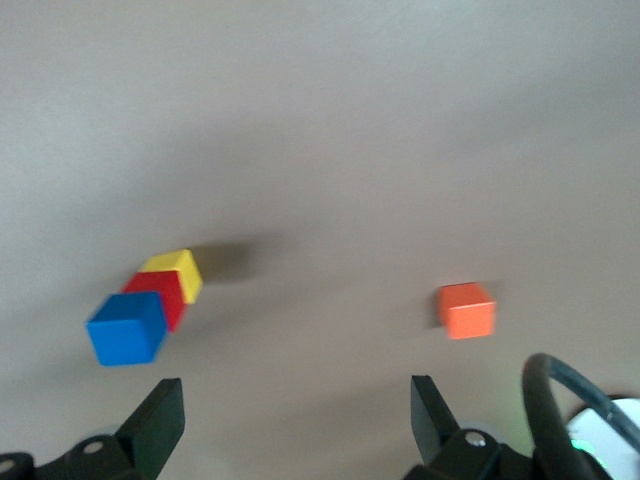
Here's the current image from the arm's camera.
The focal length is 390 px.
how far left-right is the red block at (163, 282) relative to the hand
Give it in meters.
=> Left: 0.153m.
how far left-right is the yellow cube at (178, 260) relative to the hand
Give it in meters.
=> Left: 0.152m.
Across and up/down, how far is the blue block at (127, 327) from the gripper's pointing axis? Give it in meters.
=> Left: 0.160m; down: 0.037m.
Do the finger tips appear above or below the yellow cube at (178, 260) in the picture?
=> Below.
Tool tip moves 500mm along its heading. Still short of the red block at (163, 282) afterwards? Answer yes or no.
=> No.
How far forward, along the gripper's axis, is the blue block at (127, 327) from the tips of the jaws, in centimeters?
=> 17.5cm.
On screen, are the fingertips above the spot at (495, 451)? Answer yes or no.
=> Yes.
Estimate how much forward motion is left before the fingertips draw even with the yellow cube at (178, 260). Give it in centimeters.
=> 28.5cm.
